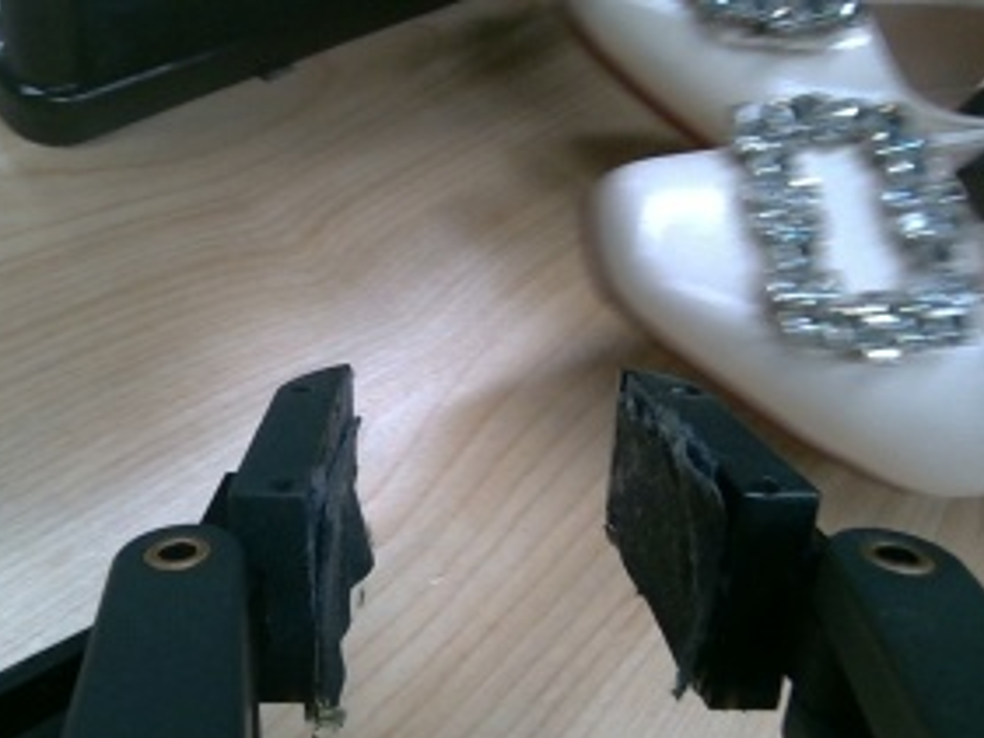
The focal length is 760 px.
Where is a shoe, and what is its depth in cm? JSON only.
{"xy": [691, 75], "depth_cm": 18.5}
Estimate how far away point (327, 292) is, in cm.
18.4
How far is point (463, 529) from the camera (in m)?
0.169
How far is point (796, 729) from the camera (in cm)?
7.4
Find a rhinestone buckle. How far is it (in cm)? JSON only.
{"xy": [870, 323], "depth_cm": 14.5}
